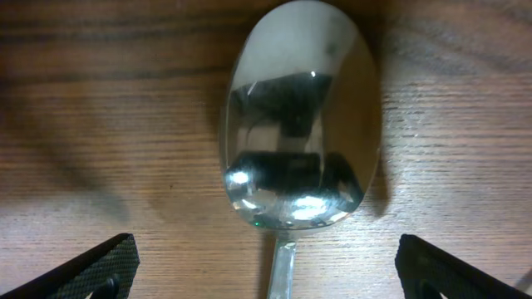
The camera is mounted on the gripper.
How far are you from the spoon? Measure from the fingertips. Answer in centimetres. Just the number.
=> 4.7
